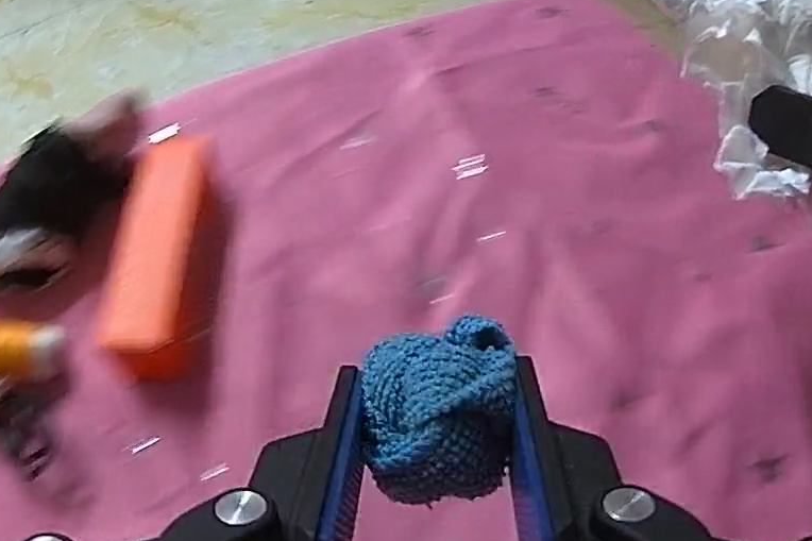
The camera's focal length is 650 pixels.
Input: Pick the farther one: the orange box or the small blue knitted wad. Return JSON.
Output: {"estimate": "orange box"}
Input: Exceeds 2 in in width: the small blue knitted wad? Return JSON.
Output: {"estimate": false}
